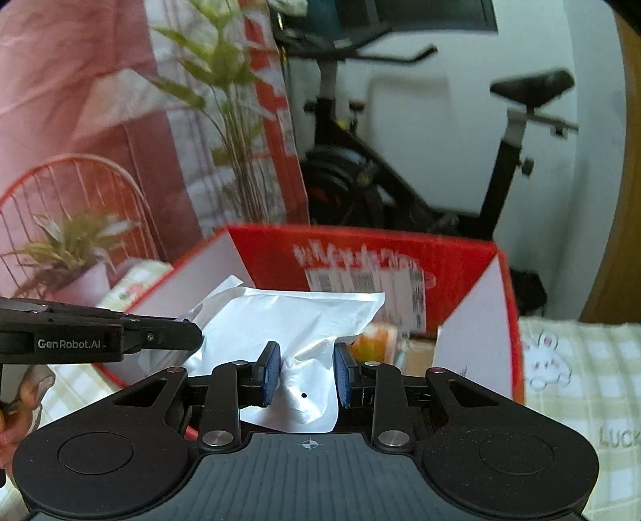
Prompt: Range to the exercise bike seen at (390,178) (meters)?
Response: 0.88 meters.

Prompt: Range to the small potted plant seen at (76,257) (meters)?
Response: 0.49 meters.

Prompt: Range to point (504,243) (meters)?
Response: 0.99 meters.

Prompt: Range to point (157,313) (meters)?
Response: 0.27 meters.

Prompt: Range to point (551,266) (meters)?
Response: 0.88 meters.

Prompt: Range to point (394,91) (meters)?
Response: 0.94 meters.

